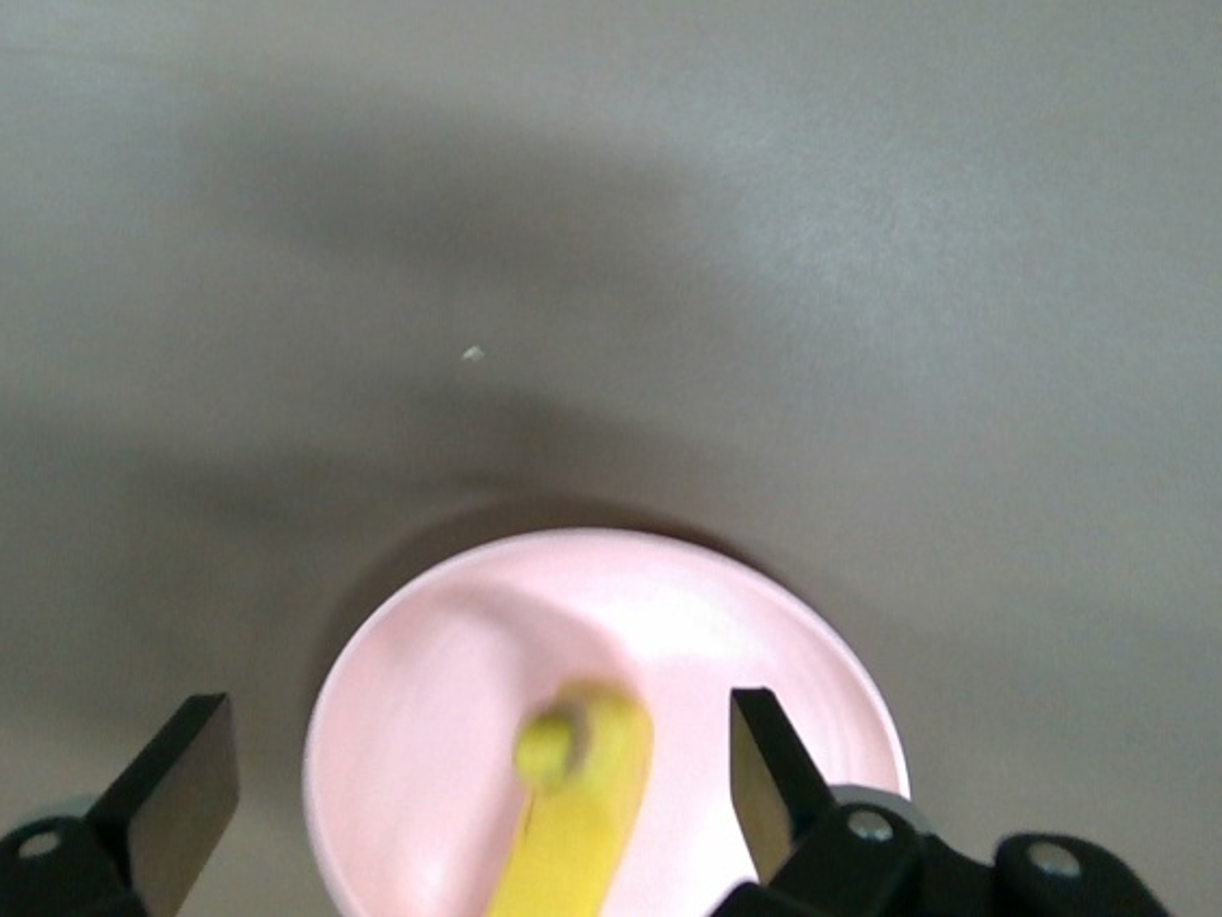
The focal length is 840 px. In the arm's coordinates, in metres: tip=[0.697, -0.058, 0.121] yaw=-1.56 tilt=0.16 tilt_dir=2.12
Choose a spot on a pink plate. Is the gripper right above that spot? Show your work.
Pink plate: pixel (410, 788)
Where the gripper would land: (551, 508)
Error right in the picture ≈ -0.050 m
Error up in the picture ≈ -0.103 m
Picture right, in the arm's axes = (cos(yaw), sin(yaw)) = (cos(-1.56), sin(-1.56)) = (0.011, -1.000)
Picture up, in the arm's axes = (-sin(yaw), cos(yaw)) = (1.000, 0.011)
Move = error right × picture right + error up × picture up = -0.050 × (0.011, -1.000) + (-0.103) × (1.000, 0.011) = (-0.104, 0.049) m
Goal = tip + move = (0.697, -0.058) + (-0.104, 0.049) = (0.593, -0.009) m
Length of the move = √((-0.104)² + 0.049²) = 0.115 m
Lined up (within 0.02 m)? 0.115 ≥ 0.02, so no
